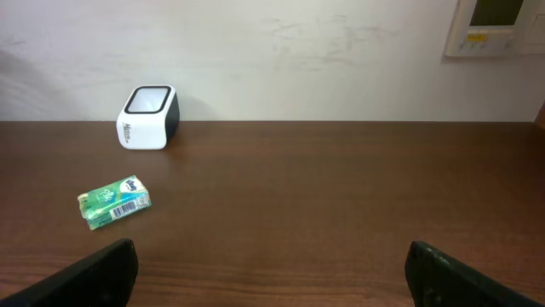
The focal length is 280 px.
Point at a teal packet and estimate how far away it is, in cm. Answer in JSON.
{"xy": [112, 201], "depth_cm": 34.3}
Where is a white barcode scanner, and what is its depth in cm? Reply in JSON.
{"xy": [148, 119], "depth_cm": 49.4}
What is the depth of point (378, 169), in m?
0.449
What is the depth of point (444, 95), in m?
0.585
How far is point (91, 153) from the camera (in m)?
0.511
